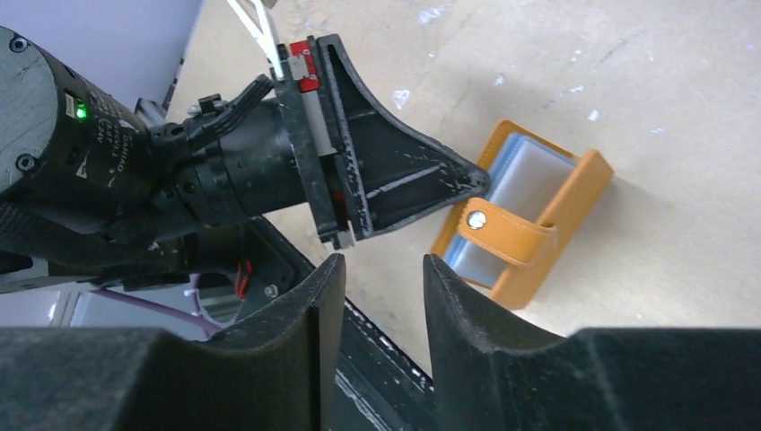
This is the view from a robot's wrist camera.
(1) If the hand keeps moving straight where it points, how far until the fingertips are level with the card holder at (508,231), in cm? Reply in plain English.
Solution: The approach depth from the fingertips to the card holder at (508,231) is about 4.2 cm.
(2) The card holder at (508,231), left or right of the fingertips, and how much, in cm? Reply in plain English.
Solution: Measured left/right from the fingertips, the card holder at (508,231) sits 6.5 cm right.
